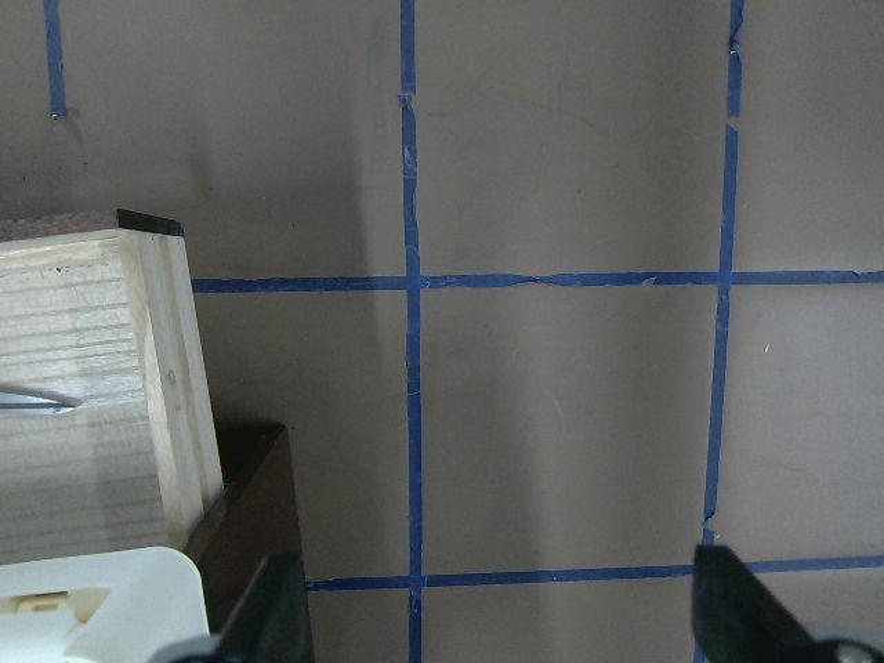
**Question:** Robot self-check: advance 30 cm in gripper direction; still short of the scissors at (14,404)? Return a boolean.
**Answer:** false

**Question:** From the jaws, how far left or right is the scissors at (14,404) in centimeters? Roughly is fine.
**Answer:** 25 left

